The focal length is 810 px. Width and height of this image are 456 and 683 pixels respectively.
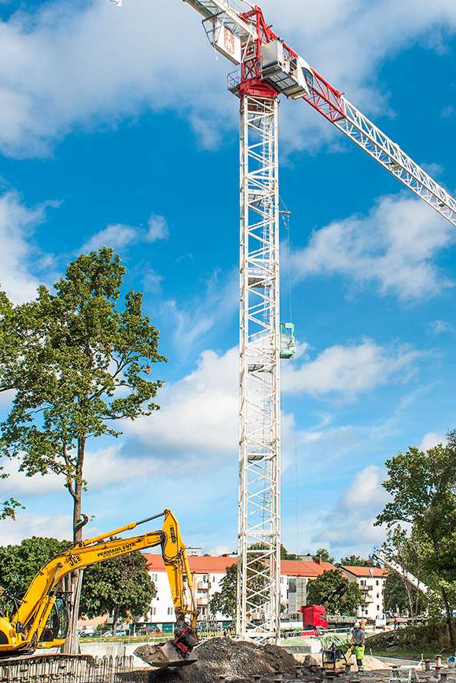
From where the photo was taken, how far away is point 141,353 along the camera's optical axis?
122 feet

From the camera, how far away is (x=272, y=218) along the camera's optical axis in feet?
144

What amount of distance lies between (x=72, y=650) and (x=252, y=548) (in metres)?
13.1

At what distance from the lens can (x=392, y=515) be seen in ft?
180

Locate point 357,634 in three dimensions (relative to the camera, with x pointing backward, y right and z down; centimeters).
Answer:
(-3923, 614, 1376)

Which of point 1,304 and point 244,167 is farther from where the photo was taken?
point 244,167

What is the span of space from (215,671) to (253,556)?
50.0 ft

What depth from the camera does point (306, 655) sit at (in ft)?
126

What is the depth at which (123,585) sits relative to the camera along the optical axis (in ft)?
245

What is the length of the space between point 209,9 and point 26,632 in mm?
33058

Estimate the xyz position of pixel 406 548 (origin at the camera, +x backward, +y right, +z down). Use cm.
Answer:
(-5645, 1227, 1416)

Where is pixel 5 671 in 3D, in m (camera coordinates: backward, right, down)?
(-23.59, -6.15, 9.12)

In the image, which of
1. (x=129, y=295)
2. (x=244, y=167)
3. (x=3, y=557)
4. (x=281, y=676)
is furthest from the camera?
(x=3, y=557)

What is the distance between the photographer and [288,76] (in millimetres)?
45077

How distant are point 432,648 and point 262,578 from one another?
15.3 meters

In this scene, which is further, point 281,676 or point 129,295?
point 129,295

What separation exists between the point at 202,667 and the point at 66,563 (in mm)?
7287

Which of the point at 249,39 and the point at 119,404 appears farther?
the point at 249,39

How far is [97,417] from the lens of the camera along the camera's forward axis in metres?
35.1

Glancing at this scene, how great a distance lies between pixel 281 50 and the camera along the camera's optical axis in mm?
44460

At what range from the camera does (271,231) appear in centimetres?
4369

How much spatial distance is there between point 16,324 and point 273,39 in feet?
76.4

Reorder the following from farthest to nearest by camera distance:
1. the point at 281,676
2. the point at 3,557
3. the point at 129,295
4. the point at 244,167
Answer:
the point at 3,557 > the point at 244,167 > the point at 129,295 > the point at 281,676
